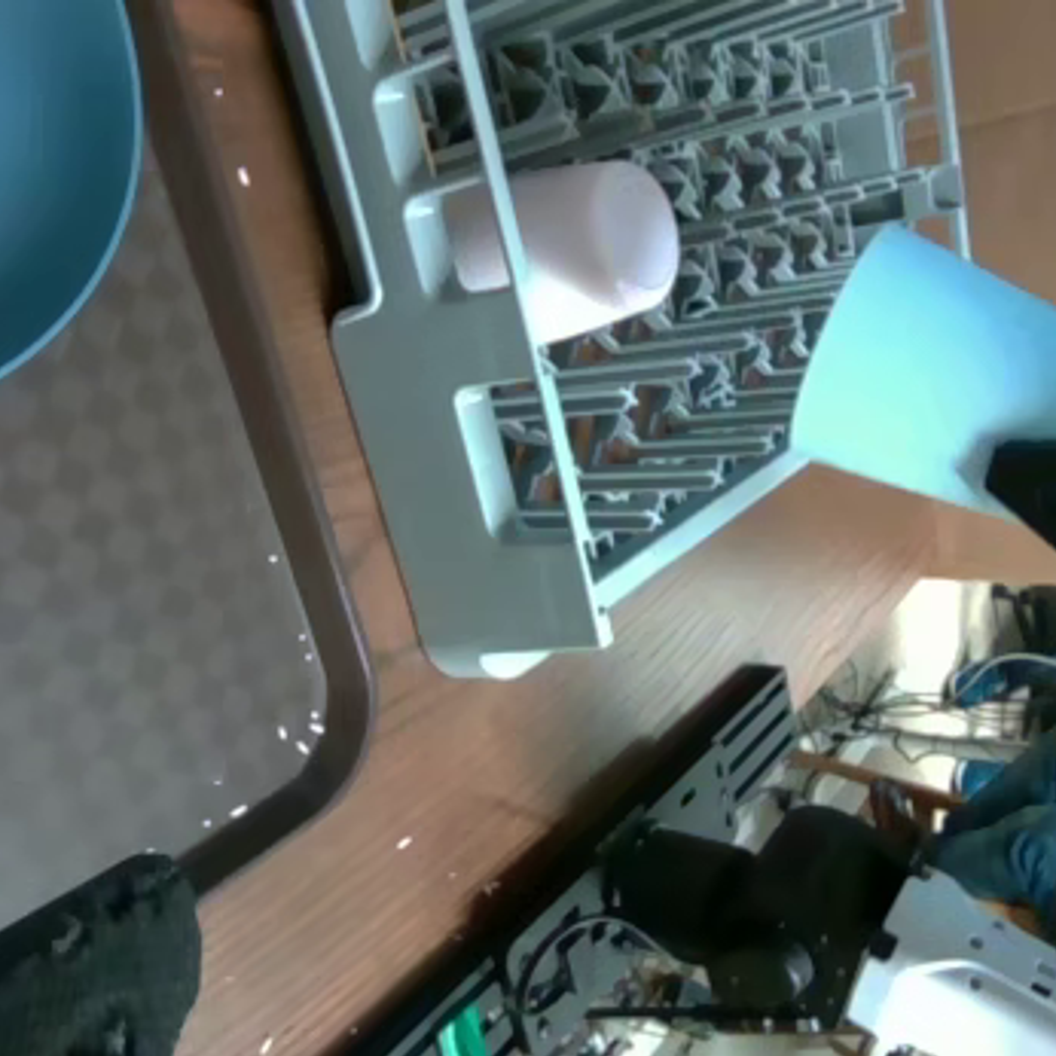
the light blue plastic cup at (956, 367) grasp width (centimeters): 6.9
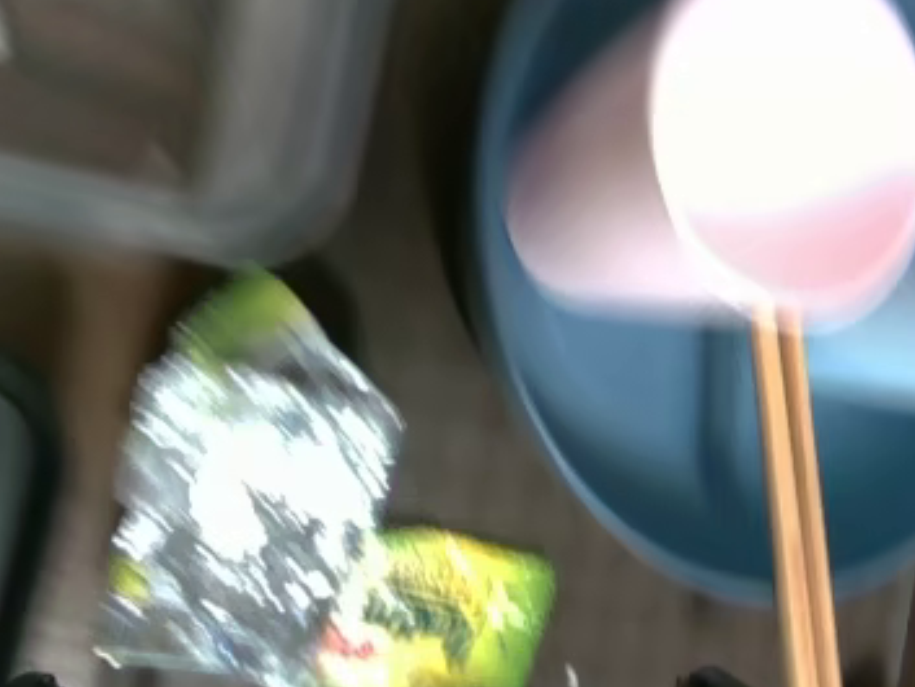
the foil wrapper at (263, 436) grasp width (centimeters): 6.4
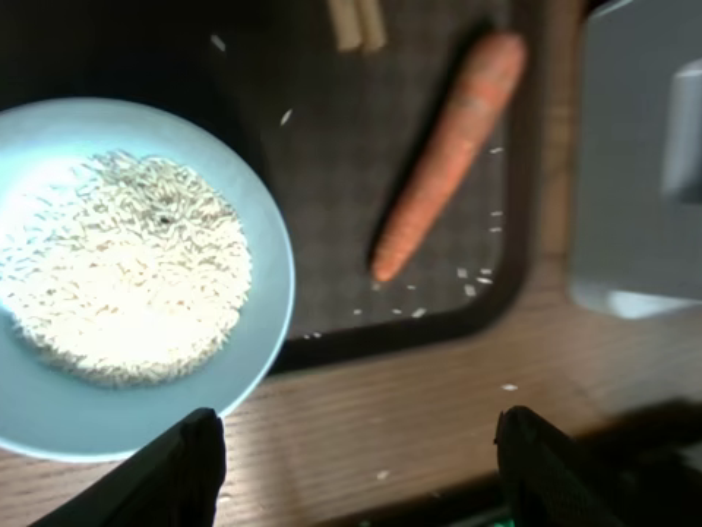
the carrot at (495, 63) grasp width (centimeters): 2.2
